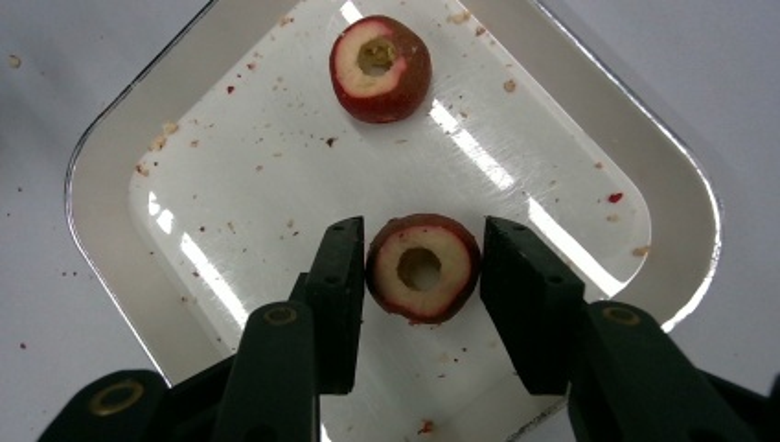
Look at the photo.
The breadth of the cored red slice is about 2.4 centimetres.
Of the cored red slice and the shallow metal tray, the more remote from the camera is the shallow metal tray.
